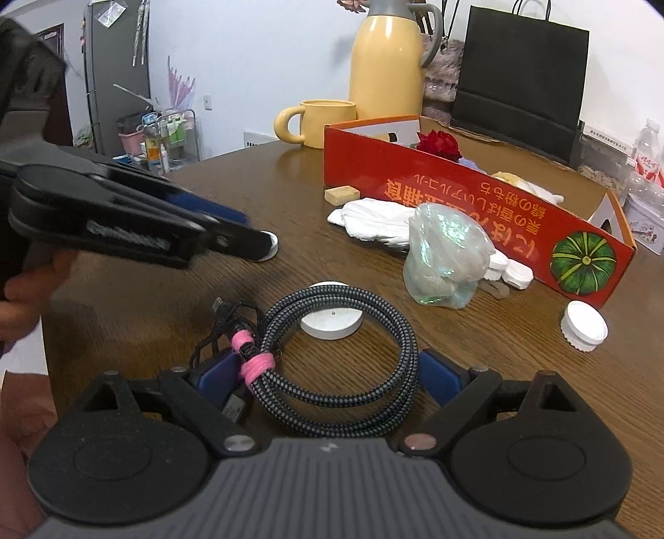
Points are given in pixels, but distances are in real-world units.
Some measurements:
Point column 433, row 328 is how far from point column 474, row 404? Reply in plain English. Straight-line distance, point column 474, row 404 to point column 433, row 328: 4.8 inches.
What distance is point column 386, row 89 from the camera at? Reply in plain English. The distance from the camera to point column 386, row 89 is 18.0 inches.
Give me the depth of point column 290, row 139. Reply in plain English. Seen from the camera, point column 290, row 139 lies at a depth of 18.8 inches.
